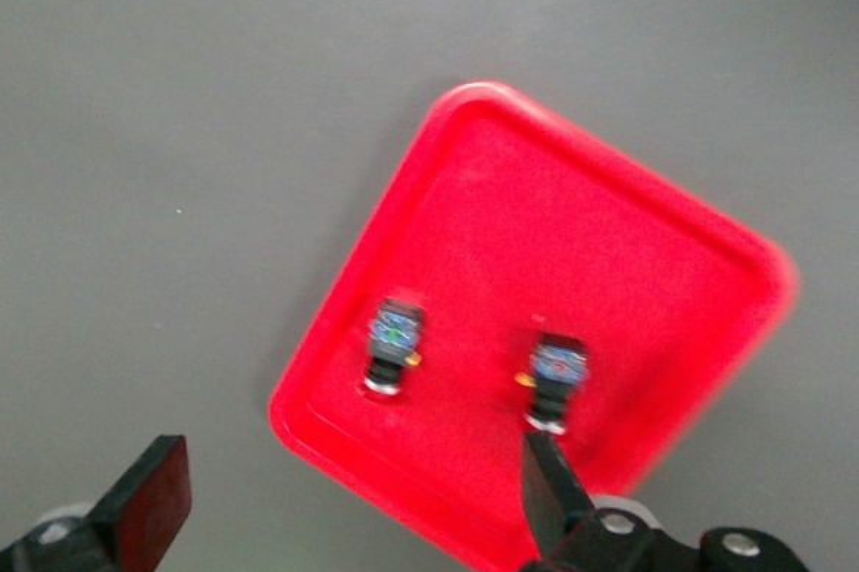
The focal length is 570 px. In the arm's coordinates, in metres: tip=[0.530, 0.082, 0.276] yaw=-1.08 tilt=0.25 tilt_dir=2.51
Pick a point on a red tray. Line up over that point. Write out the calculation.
Red tray: pixel (514, 225)
Spot straight below the gripper: (461, 266)
Error right in the picture ≈ 0.038 m
Error up in the picture ≈ 0.032 m
Picture right, in the arm's axes = (cos(yaw), sin(yaw)) = (cos(-1.08), sin(-1.08)) = (0.471, -0.882)
Picture up, in the arm's axes = (-sin(yaw), cos(yaw)) = (0.882, 0.471)
Move = error right × picture right + error up × picture up = 0.038 × (0.471, -0.882) + 0.032 × (0.882, 0.471) = (0.046, -0.018) m
Goal = tip + move = (0.530, 0.082) + (0.046, -0.018) = (0.576, 0.064) m
Length of the move = √(0.046² + (-0.018)²) = 0.049 m
Lined up already (within 0.02 m)? 0.049 ≥ 0.02, so no
